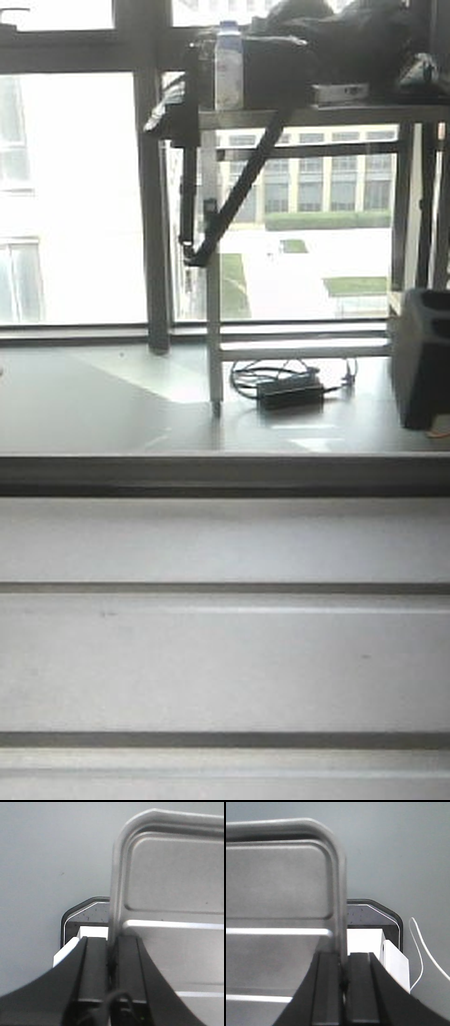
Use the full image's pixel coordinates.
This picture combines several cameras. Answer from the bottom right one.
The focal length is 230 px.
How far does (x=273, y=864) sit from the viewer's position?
4.84 inches

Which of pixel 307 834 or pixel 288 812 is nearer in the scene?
pixel 307 834

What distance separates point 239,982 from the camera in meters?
0.15

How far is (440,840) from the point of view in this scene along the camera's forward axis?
91.8cm

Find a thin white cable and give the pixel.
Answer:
(422, 942)

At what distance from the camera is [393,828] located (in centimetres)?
86.9

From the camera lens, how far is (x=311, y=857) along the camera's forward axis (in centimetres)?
11.9

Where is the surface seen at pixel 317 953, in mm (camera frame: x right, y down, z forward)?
(-11, 20, 120)

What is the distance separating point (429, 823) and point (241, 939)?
84.0 centimetres

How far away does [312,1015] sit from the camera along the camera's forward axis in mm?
77

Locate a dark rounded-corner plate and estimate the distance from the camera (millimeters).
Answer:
[378, 911], 835 millimeters

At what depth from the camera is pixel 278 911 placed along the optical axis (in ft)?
0.43

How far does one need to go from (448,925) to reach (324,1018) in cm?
101.7

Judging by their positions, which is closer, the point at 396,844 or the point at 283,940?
the point at 283,940

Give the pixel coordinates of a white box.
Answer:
[394,963]

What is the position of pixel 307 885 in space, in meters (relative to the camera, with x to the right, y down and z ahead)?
(-0.016, -0.015, 0.123)

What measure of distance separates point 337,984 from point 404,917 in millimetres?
948

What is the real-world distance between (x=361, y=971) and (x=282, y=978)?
61mm

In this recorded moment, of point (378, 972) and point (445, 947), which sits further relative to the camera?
point (445, 947)

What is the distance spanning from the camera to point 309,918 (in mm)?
129
